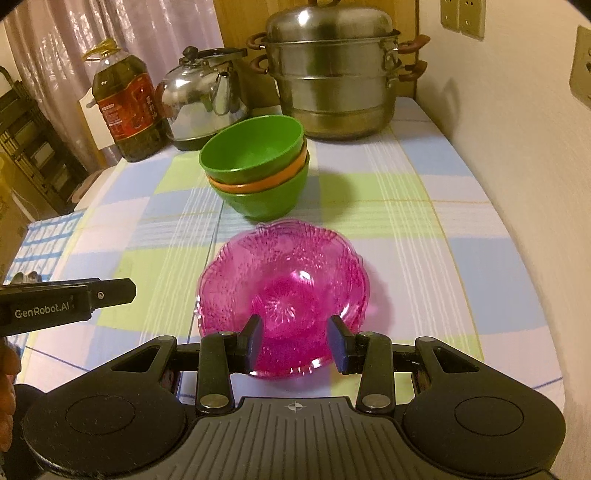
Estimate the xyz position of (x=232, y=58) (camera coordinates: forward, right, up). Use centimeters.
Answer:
(50.4, -14.1, 45.1)

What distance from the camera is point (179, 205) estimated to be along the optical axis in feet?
1.594

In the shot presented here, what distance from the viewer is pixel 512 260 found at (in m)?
0.306

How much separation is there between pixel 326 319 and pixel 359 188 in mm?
237

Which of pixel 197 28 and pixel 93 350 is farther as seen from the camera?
pixel 197 28

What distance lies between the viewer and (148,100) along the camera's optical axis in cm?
54.5

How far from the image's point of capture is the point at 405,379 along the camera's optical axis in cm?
22.1

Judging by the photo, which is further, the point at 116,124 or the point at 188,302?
the point at 116,124

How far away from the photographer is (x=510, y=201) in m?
0.331

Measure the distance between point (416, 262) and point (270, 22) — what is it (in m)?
0.506

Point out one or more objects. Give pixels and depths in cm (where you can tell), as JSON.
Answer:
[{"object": "steel kettle", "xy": [201, 99], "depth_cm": 51.2}, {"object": "pink glass bowl", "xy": [284, 291]}, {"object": "oil bottle", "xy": [127, 107], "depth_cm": 51.1}, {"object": "tiered steel steamer pot", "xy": [332, 74], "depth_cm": 40.2}]

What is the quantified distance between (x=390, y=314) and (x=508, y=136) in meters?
0.335

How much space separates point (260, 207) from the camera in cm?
36.9

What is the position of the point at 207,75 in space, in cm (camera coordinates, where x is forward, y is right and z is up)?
(48.6, -19.0, 39.1)

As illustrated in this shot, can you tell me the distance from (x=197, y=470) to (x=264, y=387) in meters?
0.255

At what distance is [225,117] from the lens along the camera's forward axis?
0.561m

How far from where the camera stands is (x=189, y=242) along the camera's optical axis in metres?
0.421

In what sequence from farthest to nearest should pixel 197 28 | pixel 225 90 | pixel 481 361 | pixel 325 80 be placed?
pixel 197 28, pixel 225 90, pixel 325 80, pixel 481 361
